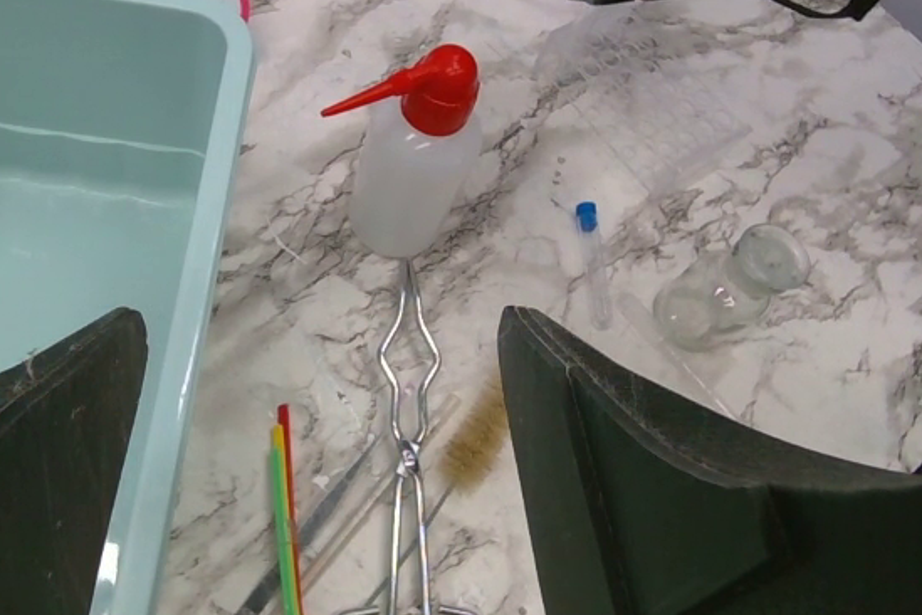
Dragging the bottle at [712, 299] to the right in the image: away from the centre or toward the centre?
Away from the centre
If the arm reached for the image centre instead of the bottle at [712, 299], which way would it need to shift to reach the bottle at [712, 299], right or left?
Right
